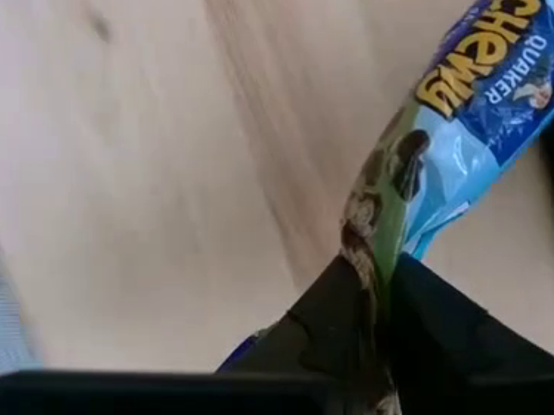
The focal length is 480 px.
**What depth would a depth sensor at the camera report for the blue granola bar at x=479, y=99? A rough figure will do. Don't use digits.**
Nine centimetres

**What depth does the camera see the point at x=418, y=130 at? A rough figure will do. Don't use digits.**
Nine centimetres

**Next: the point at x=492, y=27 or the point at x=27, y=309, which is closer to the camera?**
The point at x=492, y=27

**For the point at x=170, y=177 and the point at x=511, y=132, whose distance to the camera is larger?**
The point at x=170, y=177

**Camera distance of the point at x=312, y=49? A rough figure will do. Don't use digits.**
Fifteen centimetres

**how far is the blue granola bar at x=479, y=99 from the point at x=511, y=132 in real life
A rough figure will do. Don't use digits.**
One centimetre

